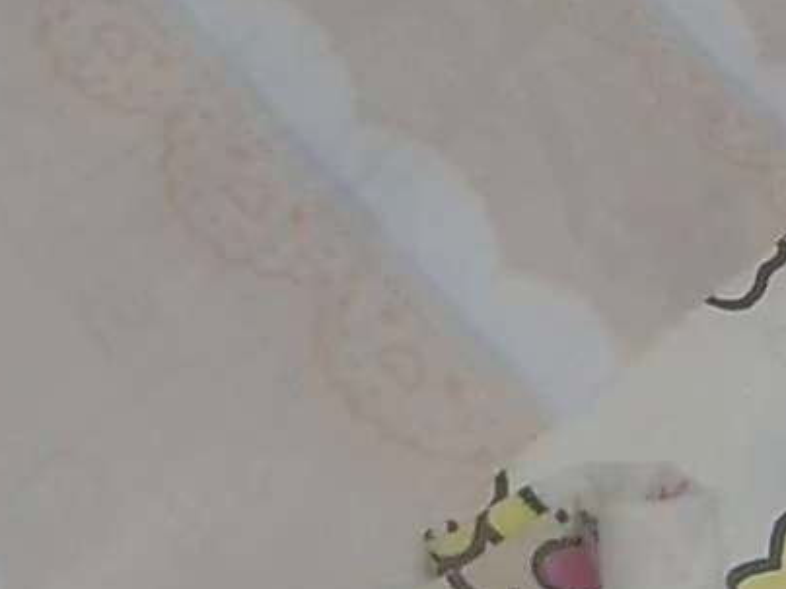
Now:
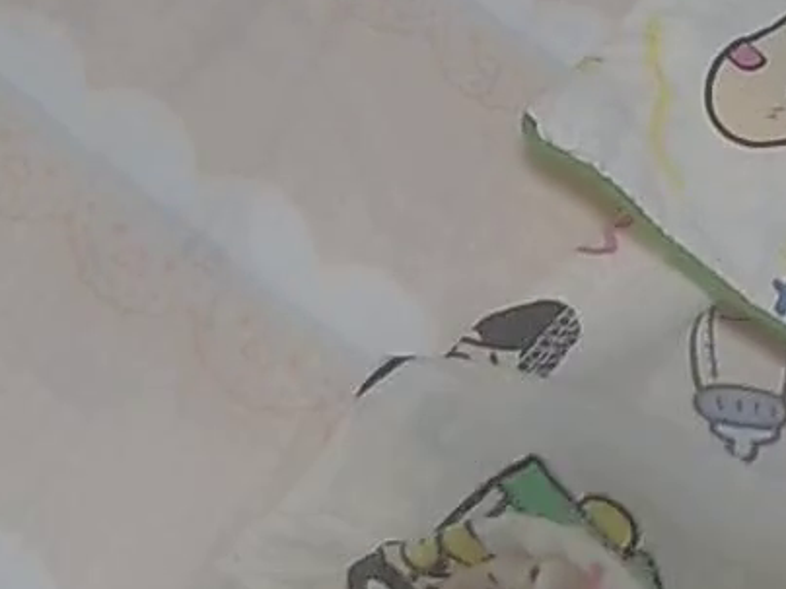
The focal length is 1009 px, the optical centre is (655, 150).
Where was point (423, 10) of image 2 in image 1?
[639, 29]
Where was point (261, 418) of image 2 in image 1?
[391, 453]
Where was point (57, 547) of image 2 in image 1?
[30, 572]
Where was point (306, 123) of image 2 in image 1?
[497, 103]
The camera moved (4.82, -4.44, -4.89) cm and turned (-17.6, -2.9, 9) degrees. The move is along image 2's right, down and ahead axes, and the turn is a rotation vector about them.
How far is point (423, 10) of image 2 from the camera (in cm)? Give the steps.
Match in image 1: (639, 29)
Lens distortion: small
With the camera's turn undone = (639, 29) rotated by (17.6, 2.9, -9) degrees = (645, -307)
Shift in y = -307 − 10 = -317 px
Pixels from centre = -307 − 150 = -457 px
Depth = (focal length × move down − pixels from centre × move ahead) / shift = (1009 × (-4.44) − (-457) × (-4.89)) / (-317) = (-4479.96 − 2234.73) / (-317) = -6714.69 / (-317) = 21.2 cm
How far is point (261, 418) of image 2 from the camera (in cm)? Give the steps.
Match in image 1: (391, 453)
Lens distortion: too large to triangulate
Depth by eye ≈ 17.0 cm
